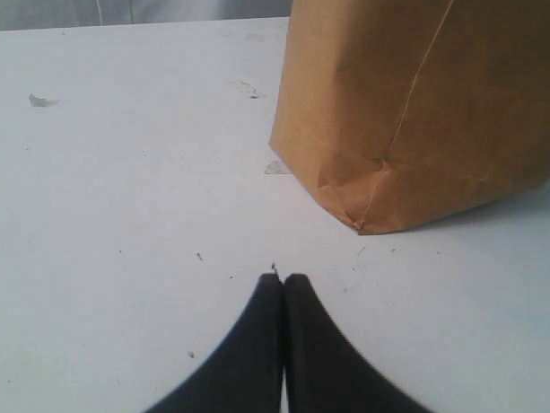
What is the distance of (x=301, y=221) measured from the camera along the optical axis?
35.5 centimetres

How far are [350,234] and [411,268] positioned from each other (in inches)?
2.03

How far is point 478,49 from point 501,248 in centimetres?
16.4

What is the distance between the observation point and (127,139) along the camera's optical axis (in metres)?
0.419

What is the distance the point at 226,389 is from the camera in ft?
0.225

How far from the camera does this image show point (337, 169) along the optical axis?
331mm

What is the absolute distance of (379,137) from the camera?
30.5 cm

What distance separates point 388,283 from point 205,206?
0.152 meters

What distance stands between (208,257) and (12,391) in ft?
0.441

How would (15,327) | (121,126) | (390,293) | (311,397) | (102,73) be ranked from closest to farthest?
(311,397) < (15,327) < (390,293) < (121,126) < (102,73)

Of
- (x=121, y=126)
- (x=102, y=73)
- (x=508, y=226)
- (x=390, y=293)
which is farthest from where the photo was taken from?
(x=102, y=73)

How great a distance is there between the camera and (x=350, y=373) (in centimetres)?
7.3

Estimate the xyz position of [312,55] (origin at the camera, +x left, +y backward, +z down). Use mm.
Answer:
(-26, -296, -103)

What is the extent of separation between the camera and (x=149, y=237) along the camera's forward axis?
0.328 metres

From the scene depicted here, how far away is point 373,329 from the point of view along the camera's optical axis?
28.5 centimetres

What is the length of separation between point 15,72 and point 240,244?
36.1cm

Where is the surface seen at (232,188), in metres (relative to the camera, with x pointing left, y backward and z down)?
(0.036, -0.377, -0.015)

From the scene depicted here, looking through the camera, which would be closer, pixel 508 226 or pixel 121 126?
pixel 508 226

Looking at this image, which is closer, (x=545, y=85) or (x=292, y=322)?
(x=292, y=322)

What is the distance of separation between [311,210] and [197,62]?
297mm

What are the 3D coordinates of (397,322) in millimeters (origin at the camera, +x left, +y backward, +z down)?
(-79, -291, 75)

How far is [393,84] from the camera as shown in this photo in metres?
0.280
